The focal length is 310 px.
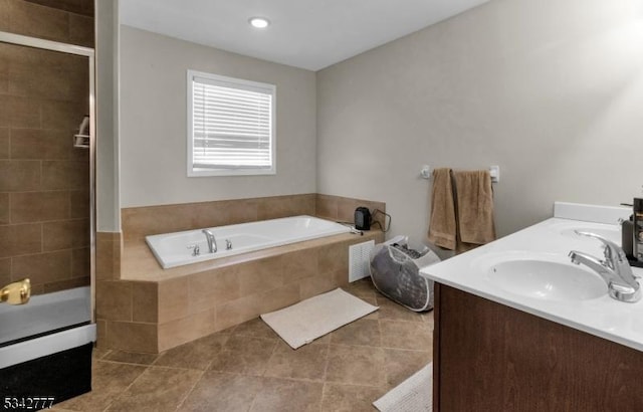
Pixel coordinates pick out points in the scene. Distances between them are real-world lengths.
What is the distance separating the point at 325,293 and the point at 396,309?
24.7 inches

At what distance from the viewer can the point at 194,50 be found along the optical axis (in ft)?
10.1

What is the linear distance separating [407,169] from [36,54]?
3.09 m

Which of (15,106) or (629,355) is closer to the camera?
(629,355)

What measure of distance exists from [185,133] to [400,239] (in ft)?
7.64

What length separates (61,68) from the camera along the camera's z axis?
2.36 m

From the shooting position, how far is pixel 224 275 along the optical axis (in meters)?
2.22

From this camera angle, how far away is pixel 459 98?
2590 mm

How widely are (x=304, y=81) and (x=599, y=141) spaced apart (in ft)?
9.90

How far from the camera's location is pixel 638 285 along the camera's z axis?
88cm

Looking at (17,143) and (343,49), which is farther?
(343,49)

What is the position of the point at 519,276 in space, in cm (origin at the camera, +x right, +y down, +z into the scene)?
(78, 28, 123)

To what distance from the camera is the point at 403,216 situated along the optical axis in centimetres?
313

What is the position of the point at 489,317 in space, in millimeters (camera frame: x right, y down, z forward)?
(489, 323, 916)

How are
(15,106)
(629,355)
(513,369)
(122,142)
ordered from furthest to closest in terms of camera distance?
(122,142)
(15,106)
(513,369)
(629,355)

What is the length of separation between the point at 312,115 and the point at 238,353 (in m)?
2.98

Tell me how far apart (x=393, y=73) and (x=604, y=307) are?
9.09 feet

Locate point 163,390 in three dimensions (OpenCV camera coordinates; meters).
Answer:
(-0.83, 0.97, 1.65)

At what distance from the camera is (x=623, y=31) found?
1.80 metres

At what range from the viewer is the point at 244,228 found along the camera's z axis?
11.1 feet

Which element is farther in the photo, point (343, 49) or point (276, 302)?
point (343, 49)

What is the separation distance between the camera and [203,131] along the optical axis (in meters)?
3.24

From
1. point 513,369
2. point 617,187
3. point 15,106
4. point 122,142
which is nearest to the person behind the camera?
point 513,369
